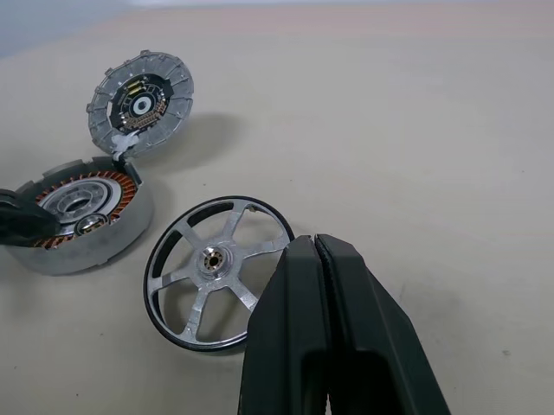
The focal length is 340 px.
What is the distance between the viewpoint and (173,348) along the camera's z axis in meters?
0.166

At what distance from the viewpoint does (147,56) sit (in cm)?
25.8

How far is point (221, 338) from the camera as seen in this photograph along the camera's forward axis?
0.169m

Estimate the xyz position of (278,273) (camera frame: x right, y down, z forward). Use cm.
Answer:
(0.0, 1.5, 7.7)

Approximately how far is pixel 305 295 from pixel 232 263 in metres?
0.105

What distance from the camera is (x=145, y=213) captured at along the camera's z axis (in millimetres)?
229

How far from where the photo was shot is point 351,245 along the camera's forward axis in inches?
3.35

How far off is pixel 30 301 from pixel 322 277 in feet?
0.662

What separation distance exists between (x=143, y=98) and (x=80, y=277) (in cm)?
14.0

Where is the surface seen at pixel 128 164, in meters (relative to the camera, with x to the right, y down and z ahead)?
(-0.105, -0.032, 0.241)

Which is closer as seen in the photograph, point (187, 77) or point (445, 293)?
point (445, 293)

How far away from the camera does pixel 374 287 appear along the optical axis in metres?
0.071

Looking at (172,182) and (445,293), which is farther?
(172,182)

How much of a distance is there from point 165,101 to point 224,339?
7.07 inches

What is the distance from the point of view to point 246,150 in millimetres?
277

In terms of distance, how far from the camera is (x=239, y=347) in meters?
0.164

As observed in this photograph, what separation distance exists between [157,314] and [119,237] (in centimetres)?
6.8

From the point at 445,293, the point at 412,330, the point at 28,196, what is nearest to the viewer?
the point at 412,330

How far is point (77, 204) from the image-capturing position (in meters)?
0.229

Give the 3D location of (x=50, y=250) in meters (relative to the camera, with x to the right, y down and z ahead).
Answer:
(-0.131, 0.024, 0.195)

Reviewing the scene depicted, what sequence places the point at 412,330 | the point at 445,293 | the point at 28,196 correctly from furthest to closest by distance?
the point at 28,196 → the point at 445,293 → the point at 412,330

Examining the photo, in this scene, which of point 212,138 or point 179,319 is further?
point 212,138

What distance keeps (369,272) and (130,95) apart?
0.253 metres
